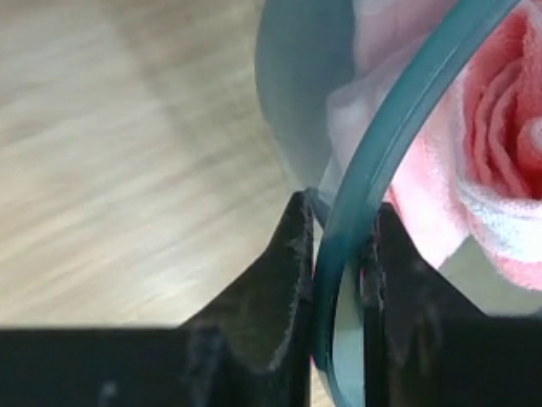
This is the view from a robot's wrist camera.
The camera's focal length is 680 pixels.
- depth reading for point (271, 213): 24.9 cm
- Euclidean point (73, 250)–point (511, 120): 13.5 cm
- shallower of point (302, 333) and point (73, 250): point (302, 333)
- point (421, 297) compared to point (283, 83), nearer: point (421, 297)
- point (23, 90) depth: 17.9 cm
